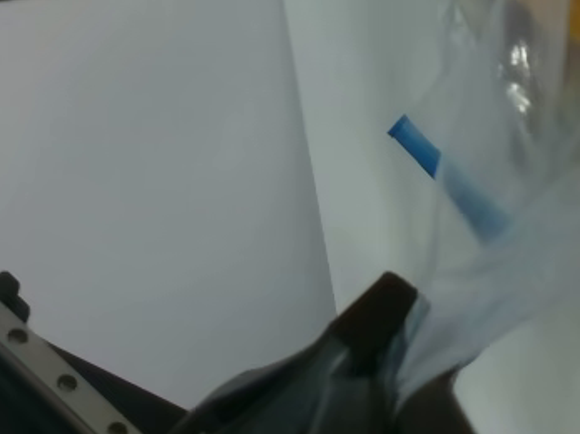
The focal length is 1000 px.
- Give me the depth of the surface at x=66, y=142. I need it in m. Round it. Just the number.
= 0.77
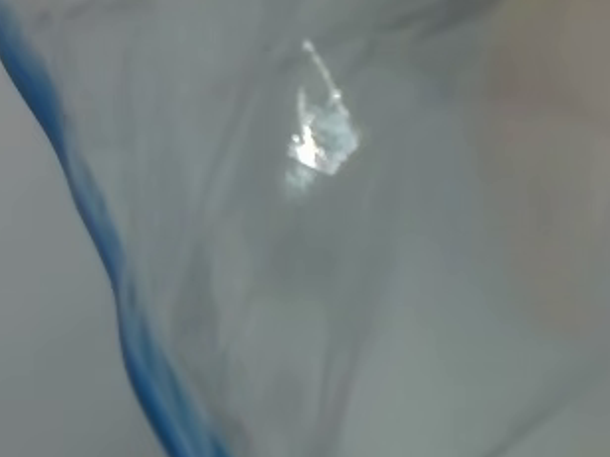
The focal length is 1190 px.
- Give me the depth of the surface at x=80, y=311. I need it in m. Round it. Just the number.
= 0.78
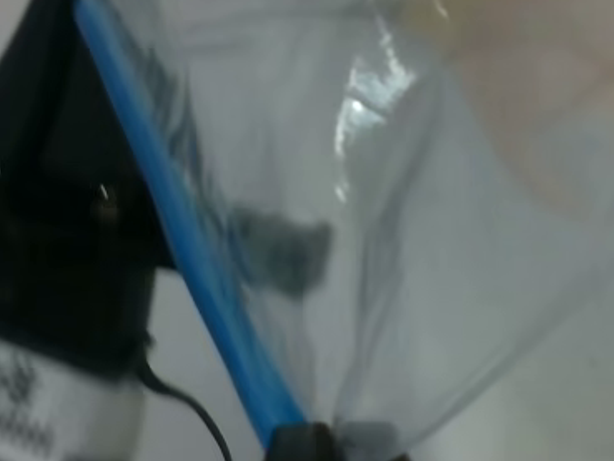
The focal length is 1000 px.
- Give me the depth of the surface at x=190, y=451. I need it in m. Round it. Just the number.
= 0.83
